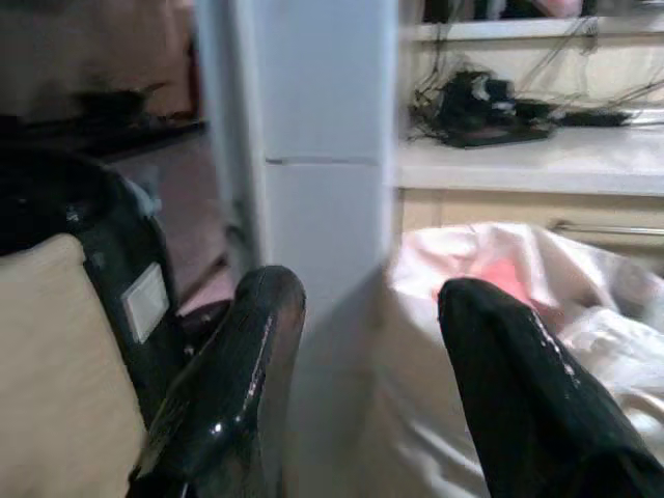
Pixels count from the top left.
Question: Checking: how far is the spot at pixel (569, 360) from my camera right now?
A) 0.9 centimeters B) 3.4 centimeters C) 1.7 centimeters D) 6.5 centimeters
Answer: D

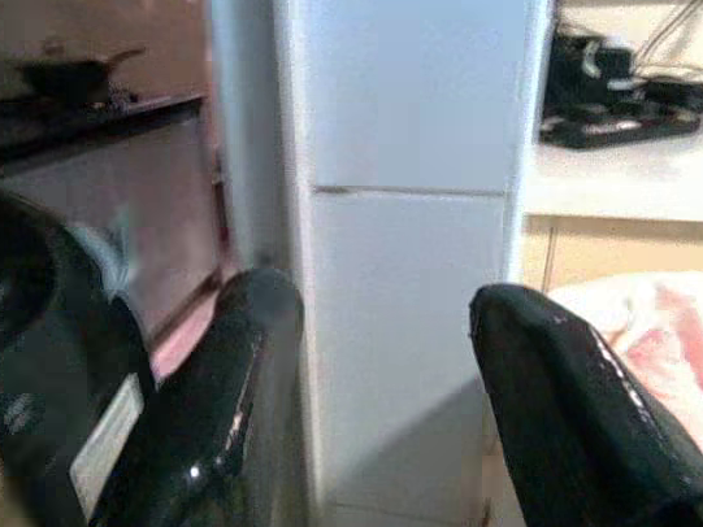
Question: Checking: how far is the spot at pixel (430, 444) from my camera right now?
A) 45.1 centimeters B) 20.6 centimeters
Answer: A

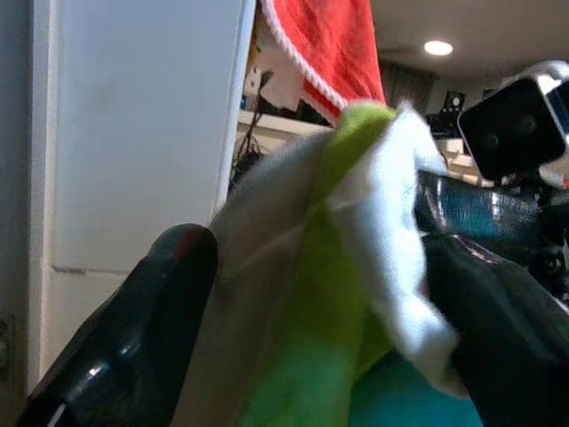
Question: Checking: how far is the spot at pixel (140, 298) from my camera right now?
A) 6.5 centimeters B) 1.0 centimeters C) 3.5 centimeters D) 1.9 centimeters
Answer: A

